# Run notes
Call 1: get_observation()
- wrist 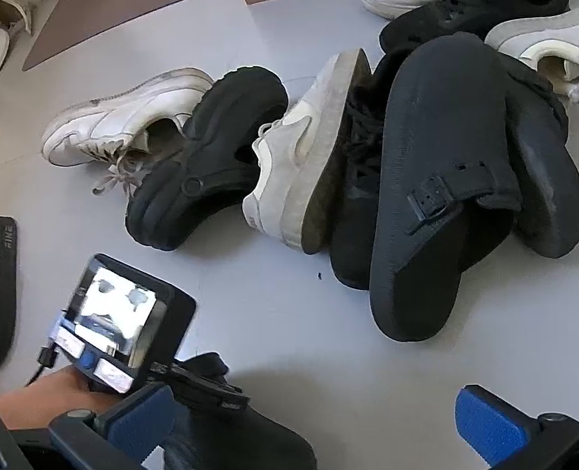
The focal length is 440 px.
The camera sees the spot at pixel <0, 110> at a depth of 94.4 centimeters.
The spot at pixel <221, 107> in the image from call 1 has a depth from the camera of 51.0 centimeters.
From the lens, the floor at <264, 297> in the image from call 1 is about 51.5 centimeters away.
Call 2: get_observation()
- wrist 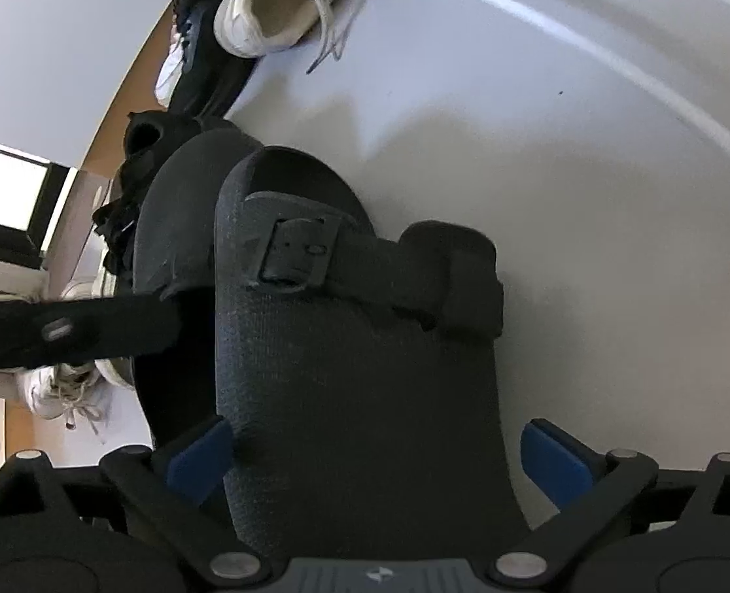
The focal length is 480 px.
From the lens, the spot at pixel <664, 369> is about 17.1 centimeters away.
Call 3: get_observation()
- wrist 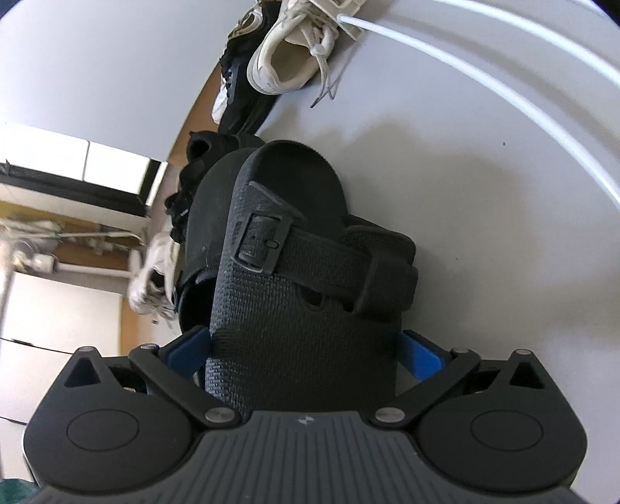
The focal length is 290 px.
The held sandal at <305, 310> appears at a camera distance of 11.9 centimeters.
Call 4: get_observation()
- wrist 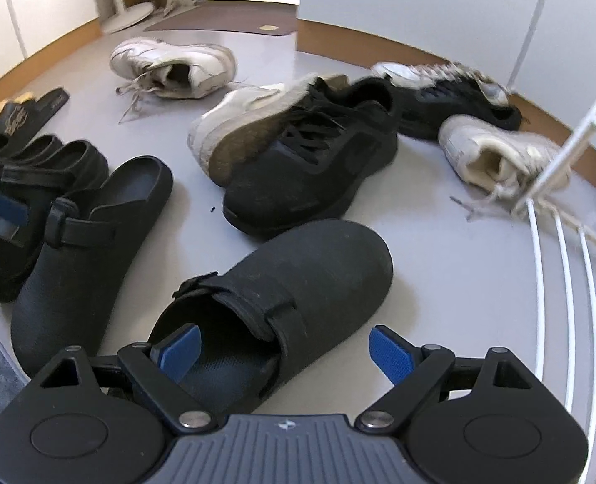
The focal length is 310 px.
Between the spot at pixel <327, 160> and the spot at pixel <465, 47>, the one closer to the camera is the spot at pixel <327, 160>.
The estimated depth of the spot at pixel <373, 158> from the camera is 36.8 centimeters.
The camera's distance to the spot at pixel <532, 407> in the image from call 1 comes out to 37.8 centimeters.
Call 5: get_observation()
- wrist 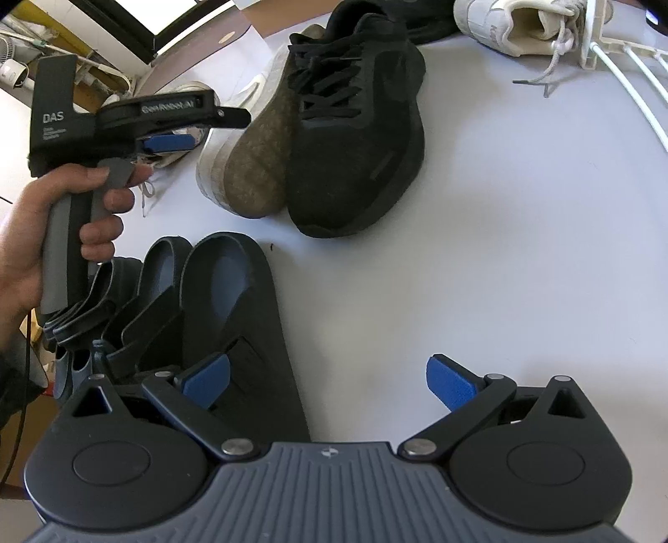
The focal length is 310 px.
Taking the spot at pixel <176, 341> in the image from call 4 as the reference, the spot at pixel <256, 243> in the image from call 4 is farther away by 22.6 centimeters.
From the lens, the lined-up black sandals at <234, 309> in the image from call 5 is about 21.8 centimeters away.
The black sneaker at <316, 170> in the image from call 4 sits 31.4 centimeters from the camera.
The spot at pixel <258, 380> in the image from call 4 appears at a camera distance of 18.0 centimeters.
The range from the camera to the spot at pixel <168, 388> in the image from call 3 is 6.3 centimeters.
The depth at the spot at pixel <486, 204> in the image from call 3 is 16.1 centimeters.
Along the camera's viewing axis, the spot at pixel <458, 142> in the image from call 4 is 37.9 centimeters out.
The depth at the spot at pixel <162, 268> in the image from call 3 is 56.1 centimeters.
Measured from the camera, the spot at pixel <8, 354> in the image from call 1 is 62.1 centimeters away.
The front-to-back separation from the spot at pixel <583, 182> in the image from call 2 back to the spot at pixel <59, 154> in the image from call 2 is 47.5 centimeters.
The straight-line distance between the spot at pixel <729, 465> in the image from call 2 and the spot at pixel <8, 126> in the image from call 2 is 90.1 centimeters.
